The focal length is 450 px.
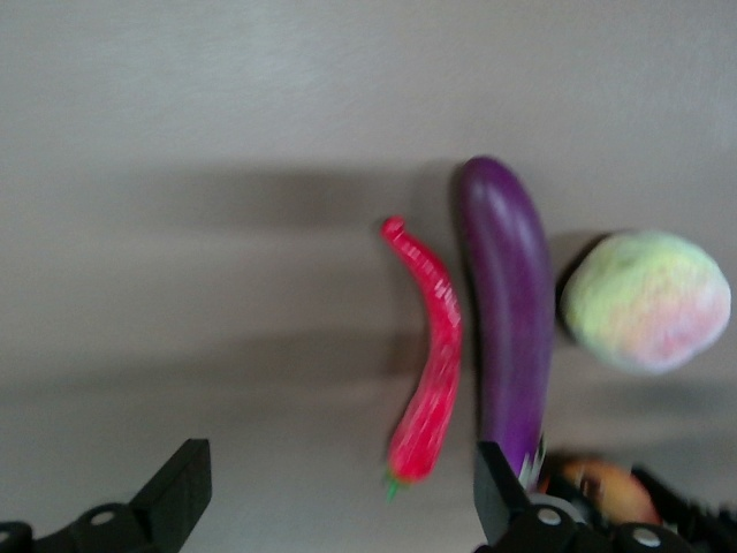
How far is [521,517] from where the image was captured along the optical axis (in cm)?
10.6

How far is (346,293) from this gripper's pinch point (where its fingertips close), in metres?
0.103

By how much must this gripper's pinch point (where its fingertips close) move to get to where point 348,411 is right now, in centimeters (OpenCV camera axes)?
(-0.4, 1.8, 11.1)

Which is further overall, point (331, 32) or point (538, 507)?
point (331, 32)

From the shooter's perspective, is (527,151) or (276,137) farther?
(527,151)

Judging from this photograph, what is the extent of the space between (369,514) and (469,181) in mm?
230

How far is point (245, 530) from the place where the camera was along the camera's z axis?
0.946 feet

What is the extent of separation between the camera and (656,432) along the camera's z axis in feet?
1.090

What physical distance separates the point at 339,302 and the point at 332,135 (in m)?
0.090

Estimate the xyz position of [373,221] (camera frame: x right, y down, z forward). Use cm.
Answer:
(0.1, -3.2, 24.1)

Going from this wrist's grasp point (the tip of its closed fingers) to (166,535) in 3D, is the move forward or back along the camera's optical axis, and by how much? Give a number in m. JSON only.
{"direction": "back", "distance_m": 0.047}

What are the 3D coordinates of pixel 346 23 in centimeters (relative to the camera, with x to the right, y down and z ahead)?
(-1.2, -12.1, 20.7)

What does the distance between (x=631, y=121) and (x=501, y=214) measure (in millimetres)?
106

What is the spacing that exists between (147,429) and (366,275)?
153 millimetres

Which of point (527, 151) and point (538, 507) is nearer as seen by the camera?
point (538, 507)

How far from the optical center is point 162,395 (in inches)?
9.79

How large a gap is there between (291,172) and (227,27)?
0.069m

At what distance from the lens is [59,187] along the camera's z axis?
0.206 metres

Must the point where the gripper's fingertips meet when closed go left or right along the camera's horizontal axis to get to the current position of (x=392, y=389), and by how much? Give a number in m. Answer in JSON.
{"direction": "right", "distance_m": 0.023}

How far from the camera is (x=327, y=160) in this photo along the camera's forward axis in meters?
0.226

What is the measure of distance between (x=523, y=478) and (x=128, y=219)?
0.270 meters

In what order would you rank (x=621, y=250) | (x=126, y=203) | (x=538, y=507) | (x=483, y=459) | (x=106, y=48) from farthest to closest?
(x=621, y=250) > (x=126, y=203) > (x=106, y=48) > (x=483, y=459) > (x=538, y=507)

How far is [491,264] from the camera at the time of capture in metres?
0.229

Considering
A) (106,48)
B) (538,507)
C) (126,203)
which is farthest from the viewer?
(126,203)

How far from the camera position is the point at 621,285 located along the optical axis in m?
0.228

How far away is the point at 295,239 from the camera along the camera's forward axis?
236 mm

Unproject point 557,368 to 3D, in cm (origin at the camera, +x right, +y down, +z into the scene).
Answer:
(12.3, 5.7, 29.5)
